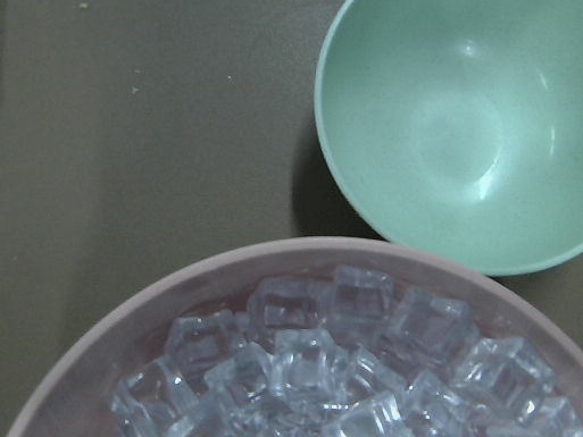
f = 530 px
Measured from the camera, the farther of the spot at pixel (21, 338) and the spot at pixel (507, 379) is the spot at pixel (21, 338).
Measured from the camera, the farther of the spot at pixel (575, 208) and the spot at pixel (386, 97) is the spot at pixel (386, 97).
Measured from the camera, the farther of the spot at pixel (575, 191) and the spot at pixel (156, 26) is the spot at pixel (156, 26).
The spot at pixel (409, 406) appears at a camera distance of 19.5 centimeters.
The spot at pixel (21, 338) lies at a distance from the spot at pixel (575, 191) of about 25.7 centimeters.
